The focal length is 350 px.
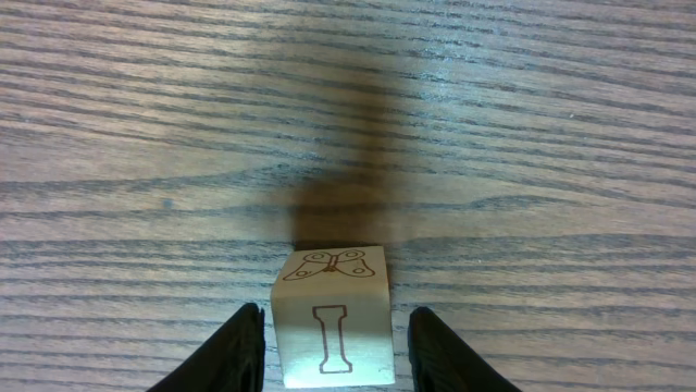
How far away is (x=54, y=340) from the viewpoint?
0.131m

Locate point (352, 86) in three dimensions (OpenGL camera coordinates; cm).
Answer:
(0.2, 3.2, -10.5)

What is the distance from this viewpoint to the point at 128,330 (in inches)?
5.04

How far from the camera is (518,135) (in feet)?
0.346

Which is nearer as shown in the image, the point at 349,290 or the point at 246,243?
the point at 349,290

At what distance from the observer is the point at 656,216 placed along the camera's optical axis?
0.108 metres

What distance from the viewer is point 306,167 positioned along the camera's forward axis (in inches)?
4.36

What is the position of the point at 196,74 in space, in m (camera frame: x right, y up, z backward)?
(-0.045, 0.036, -0.106)

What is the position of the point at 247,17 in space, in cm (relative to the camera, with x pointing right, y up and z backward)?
(-2.8, 5.1, -10.2)

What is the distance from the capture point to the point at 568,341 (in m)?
0.120

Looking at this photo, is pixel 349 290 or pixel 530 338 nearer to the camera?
pixel 349 290

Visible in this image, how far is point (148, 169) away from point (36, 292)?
0.217 ft

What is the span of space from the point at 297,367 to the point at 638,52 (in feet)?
0.415

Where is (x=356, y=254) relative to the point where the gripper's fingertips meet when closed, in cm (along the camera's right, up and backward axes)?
(0.4, 1.7, -1.4)

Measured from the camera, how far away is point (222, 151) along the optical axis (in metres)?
0.111

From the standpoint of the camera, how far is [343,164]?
0.361 feet

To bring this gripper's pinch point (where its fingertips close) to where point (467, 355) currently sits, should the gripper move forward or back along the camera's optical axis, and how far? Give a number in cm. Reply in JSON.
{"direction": "back", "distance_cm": 3.0}

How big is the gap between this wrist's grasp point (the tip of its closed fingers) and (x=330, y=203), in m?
0.037

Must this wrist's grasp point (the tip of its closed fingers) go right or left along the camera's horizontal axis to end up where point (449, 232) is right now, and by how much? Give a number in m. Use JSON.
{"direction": "right", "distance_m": 0.034}

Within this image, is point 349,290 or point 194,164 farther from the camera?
point 194,164

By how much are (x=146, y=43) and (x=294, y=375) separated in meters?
0.104

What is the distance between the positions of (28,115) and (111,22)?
0.137ft

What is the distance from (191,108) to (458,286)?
0.103m

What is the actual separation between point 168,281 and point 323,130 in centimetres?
7.6

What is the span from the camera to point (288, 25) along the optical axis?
10.2 centimetres
